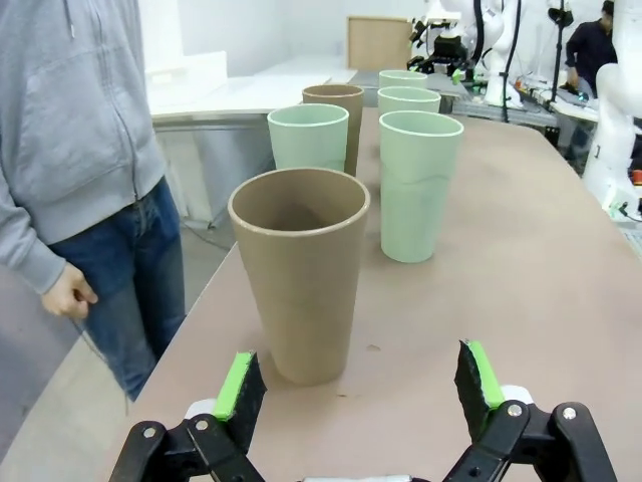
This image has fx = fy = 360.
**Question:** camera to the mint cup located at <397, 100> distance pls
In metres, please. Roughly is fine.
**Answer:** 0.43 m

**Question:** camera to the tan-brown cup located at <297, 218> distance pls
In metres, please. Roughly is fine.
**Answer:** 0.27 m

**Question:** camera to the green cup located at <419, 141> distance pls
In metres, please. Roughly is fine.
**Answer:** 0.32 m

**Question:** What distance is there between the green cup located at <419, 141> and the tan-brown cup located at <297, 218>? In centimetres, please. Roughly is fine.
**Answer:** 14 cm

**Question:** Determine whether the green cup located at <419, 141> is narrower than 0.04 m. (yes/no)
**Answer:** No

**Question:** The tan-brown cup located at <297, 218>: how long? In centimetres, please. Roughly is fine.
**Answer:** 15 cm

